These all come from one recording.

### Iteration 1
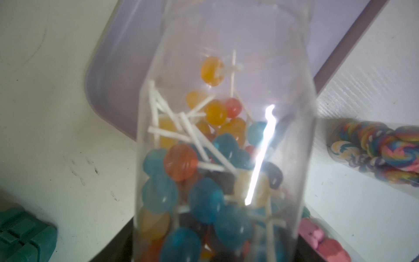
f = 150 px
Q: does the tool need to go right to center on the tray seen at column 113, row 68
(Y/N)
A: N

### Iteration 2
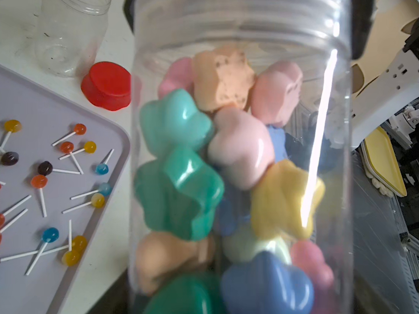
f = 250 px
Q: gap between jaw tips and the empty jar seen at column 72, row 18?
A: ~34.2 cm

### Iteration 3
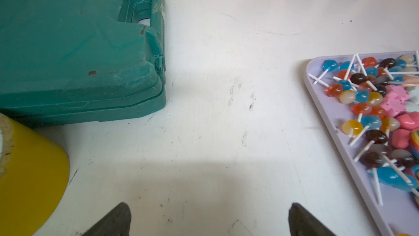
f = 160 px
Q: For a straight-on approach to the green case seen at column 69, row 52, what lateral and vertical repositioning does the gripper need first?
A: 11.7 cm to the left, 7.6 cm up
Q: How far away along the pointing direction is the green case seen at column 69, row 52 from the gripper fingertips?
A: ~7.9 cm
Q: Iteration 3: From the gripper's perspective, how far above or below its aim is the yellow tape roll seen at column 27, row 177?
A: 0.9 cm up
